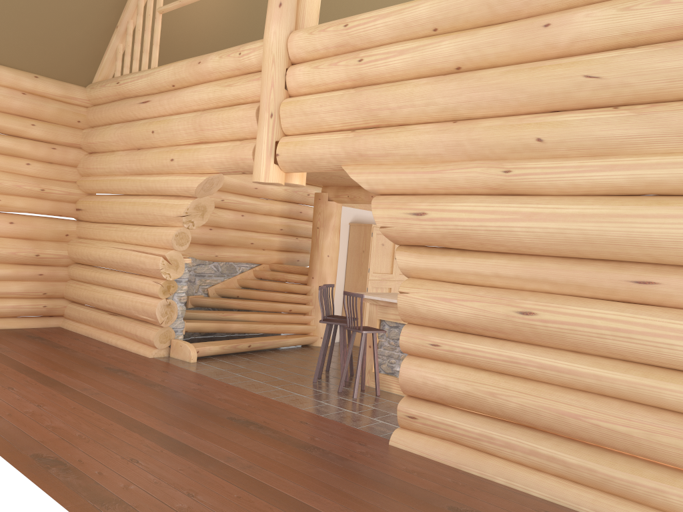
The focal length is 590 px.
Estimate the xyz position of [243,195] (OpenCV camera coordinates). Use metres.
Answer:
(-1.90, -1.16, 11.41)

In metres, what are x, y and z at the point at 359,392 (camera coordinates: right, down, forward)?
(0.24, 1.80, 7.79)

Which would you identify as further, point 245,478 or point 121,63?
point 121,63

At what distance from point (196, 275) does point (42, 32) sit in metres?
4.76

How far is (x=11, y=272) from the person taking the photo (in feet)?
33.1

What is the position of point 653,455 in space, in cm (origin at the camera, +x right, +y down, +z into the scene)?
(228, 145, 432)

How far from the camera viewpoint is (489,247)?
17.5 ft

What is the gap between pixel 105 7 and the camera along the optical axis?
32.7ft

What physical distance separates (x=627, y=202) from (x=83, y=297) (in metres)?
8.90

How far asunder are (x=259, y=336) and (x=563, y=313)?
7839 mm

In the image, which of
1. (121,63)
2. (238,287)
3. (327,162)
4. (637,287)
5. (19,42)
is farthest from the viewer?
(238,287)

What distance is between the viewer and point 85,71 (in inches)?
417

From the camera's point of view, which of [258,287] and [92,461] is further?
[258,287]

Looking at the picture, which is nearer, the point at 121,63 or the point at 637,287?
the point at 637,287

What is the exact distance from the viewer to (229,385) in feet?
24.7

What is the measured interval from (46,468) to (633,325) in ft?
14.9

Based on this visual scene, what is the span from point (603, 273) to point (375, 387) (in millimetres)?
4143

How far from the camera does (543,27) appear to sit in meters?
5.11

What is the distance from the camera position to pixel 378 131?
20.5 ft

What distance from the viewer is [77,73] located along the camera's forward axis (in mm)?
10546

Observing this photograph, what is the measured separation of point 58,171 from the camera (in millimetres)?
10561

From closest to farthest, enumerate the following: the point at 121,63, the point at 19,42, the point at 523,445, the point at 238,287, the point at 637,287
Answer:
the point at 637,287, the point at 523,445, the point at 19,42, the point at 121,63, the point at 238,287

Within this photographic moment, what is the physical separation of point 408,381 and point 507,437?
108cm
